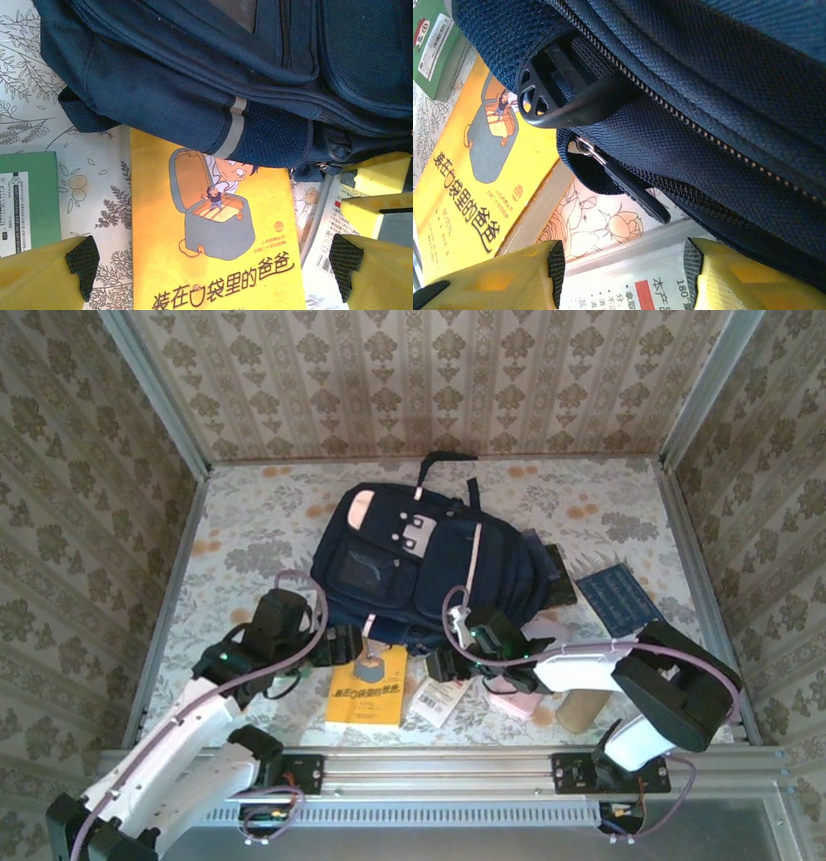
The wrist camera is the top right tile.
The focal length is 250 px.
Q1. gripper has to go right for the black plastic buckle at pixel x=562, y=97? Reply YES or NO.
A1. NO

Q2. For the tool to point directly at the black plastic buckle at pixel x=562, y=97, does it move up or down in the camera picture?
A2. Go up to aim at the black plastic buckle at pixel x=562, y=97.

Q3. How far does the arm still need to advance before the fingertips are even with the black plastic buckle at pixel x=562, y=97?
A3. About 0.3 in.

